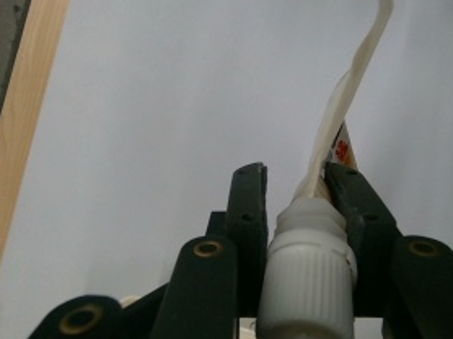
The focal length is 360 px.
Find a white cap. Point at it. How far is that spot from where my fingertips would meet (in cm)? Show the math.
Where the fingertips would meet: at (287, 196), depth ≈ 11.4 cm
White cap: at (303, 331), depth ≈ 6.9 cm
Ahead = object depth − fingertip depth = 6.9 − 11.4 = -4.5 cm
Right of the fingertips ≈ -0.1 cm
Down from the fingertips ≈ 2.4 cm
Total distance = √(ahead² + right² + down²) = √((-4.5)² + (-0.1)² + 2.4²) = 5.1 cm
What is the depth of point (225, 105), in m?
0.338
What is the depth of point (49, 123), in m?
0.398
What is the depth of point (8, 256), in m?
0.389
